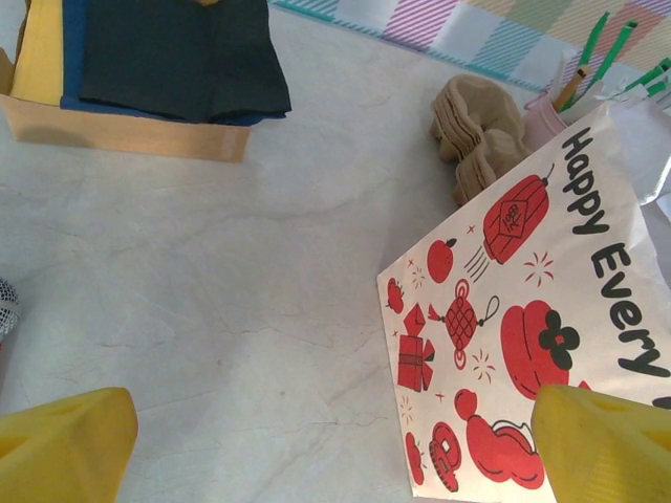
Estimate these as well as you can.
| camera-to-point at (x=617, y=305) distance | 192 millimetres |
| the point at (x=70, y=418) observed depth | 74 millimetres |
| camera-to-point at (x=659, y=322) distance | 175 millimetres |
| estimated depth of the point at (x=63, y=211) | 358 millimetres |
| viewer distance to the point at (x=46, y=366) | 304 millimetres |
